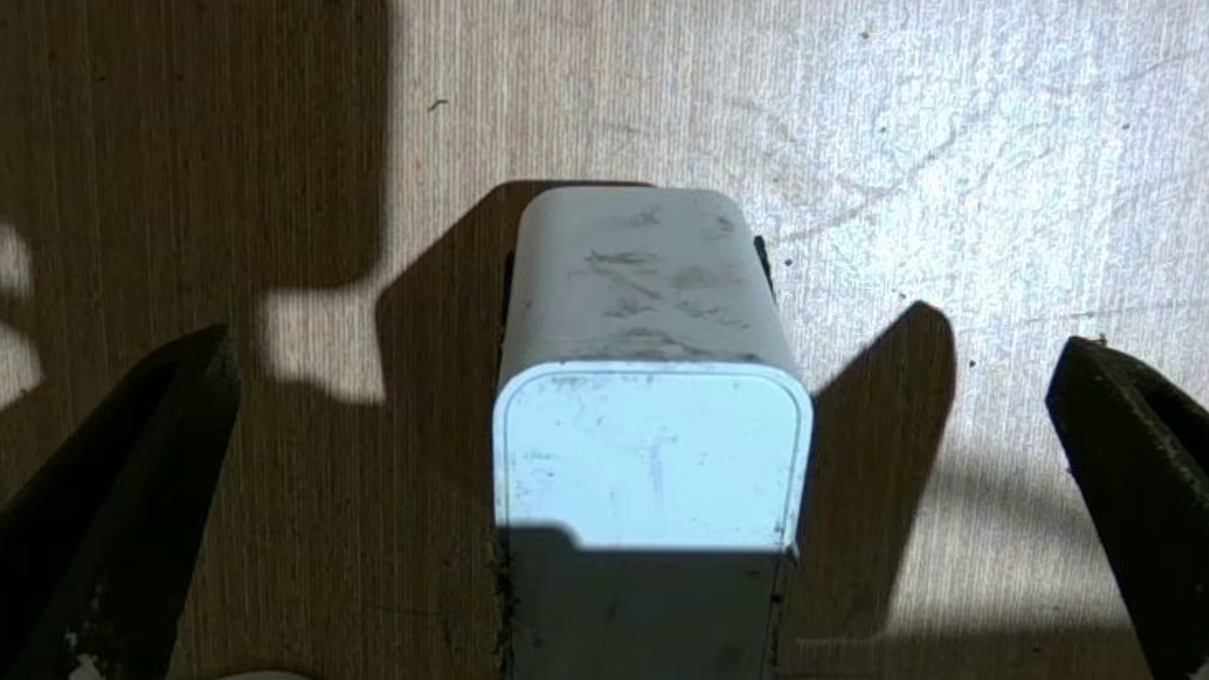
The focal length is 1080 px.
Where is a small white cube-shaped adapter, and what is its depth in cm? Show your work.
Position in the image: (644, 500)
Opposite edges: (495, 486), (802, 491)
Size in pixels = sqrt((802 - 495)**2 + (491 - 486)**2) = 307 px
True size ~ 2.7 cm
Distance = focal length * true size / size in pixels = 1080 * 2.7 / 307 = 9.5 cm
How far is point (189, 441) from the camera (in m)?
0.101
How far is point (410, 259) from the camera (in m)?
0.143
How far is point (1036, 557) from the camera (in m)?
0.156
